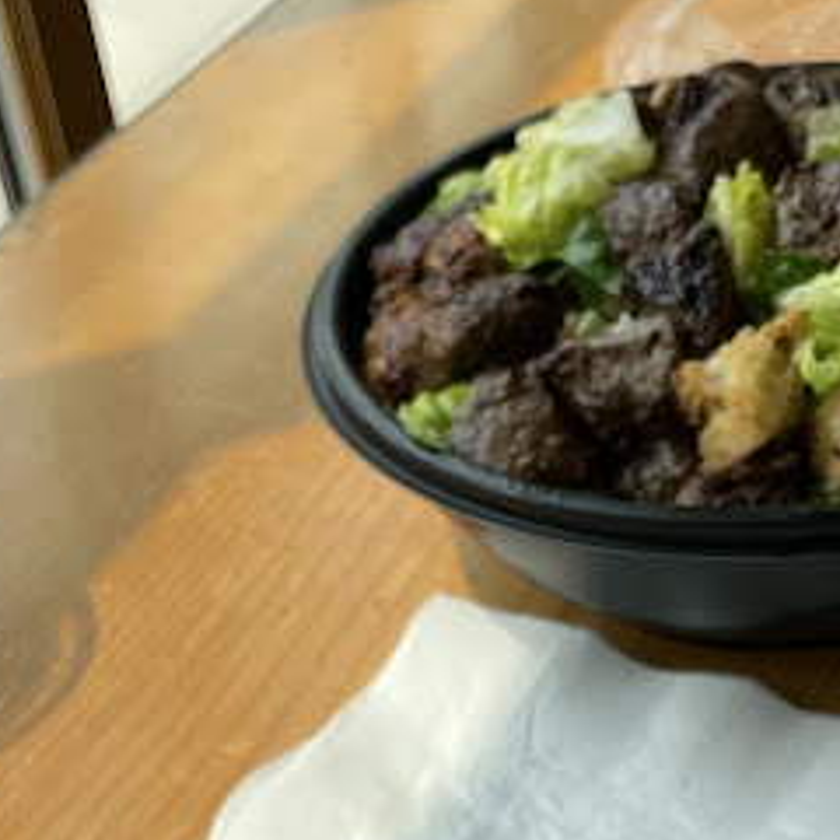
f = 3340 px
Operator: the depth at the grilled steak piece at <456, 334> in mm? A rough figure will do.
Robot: 542
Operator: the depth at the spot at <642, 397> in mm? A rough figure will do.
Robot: 528
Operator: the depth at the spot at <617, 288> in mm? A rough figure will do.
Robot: 559
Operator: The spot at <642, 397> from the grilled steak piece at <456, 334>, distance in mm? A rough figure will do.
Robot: 35
